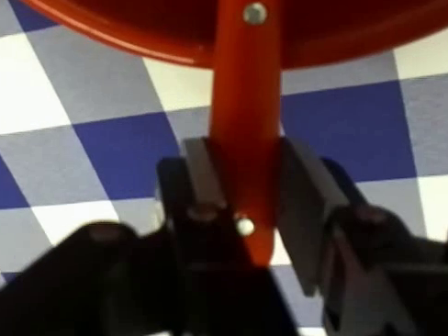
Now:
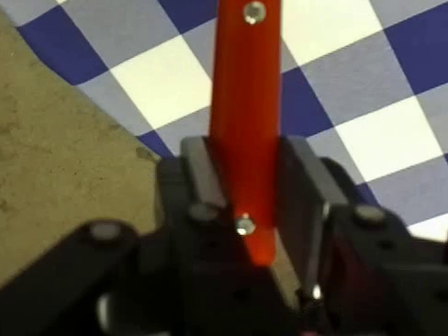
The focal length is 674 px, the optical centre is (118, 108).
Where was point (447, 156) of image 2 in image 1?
out of view
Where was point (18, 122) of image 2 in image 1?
out of view
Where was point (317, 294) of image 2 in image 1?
on the gripper
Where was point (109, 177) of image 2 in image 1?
hidden
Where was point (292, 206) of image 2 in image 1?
on the gripper
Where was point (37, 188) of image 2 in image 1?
out of view
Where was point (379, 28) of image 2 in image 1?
out of view
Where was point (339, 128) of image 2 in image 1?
out of view
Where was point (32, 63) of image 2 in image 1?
out of view
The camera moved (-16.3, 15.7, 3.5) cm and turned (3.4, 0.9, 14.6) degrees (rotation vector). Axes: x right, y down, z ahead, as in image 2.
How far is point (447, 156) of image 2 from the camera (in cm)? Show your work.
Match in image 1: out of view, so can't triangulate
Depth by eye ≈ 34.9 cm
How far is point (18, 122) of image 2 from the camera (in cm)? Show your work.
Match in image 1: out of view, so can't triangulate
Depth by eye ≈ 132.0 cm
